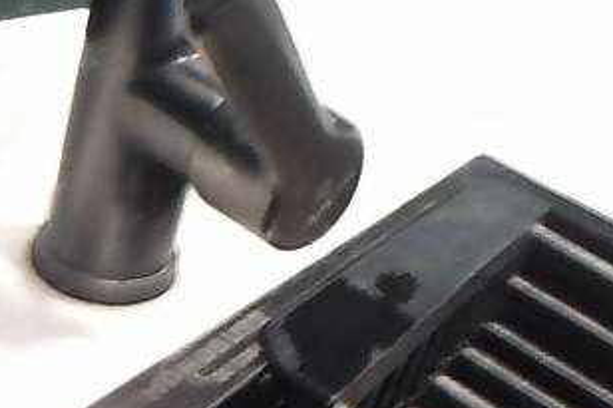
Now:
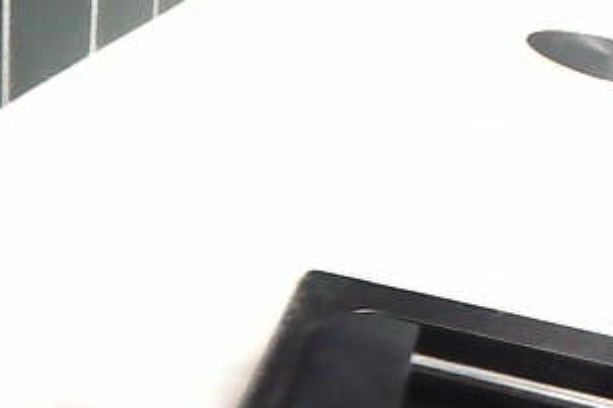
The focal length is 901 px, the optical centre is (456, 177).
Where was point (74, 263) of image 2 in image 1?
[326, 96]
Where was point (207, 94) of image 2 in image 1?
[458, 31]
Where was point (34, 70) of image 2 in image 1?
out of view
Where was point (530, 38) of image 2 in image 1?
out of view
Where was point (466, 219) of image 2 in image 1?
out of view
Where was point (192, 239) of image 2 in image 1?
[409, 110]
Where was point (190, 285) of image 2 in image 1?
[396, 133]
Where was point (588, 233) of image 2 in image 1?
out of view
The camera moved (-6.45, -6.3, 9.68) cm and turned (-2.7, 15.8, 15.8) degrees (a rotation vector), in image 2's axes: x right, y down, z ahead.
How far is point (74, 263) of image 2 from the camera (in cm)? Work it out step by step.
Match in image 1: (326, 96)
Lens distortion: small
Without the rotation = (326, 96) rotated by (2.7, -15.8, -15.8) degrees = (31, 123)
Disparity in y = 123 - 263 = -140 px
Pixels from centre = 123 - 177 = -54 px
Depth = (focal length * move down - pixels from centre * move ahead) / disparity = (901 * (-6.3) - (-54) * 9.68) / (-140) = (-5676.3 - (-522.72)) / (-140) = -5153.58 / (-140) = 36.8 cm
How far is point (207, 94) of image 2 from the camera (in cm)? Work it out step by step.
Match in image 1: (458, 31)
Lens distortion: small
Without the rotation = (458, 31) rotated by (2.7, -15.8, -15.8) degrees = (156, 20)
Disparity in y = 20 - 94 = -74 px
Pixels from centre = 20 - 177 = -157 px
Depth = (focal length * move down - pixels from centre * move ahead) / disparity = (901 * (-6.3) - (-157) * 9.68) / (-74) = (-5676.3 - (-1519.76)) / (-74) = -4156.54 / (-74) = 56.2 cm
